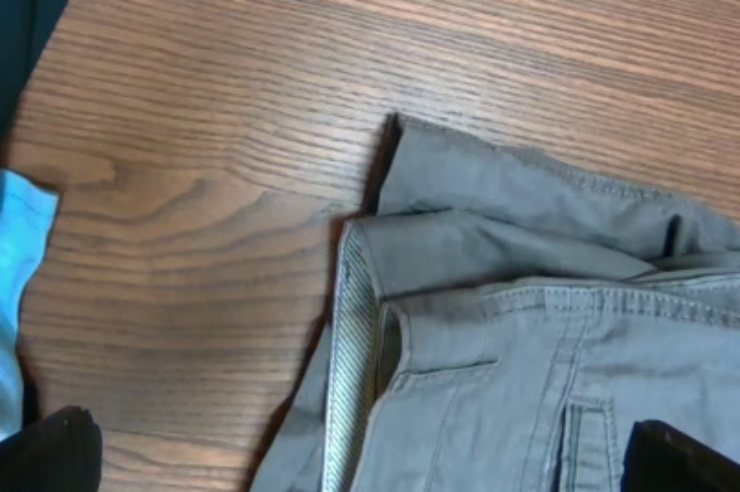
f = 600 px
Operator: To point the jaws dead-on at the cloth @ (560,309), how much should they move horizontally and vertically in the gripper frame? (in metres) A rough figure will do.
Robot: 0.09 m to the right and 0.07 m down
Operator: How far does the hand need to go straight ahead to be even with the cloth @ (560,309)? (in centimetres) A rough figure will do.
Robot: around 15 cm
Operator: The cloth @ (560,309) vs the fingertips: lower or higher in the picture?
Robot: higher
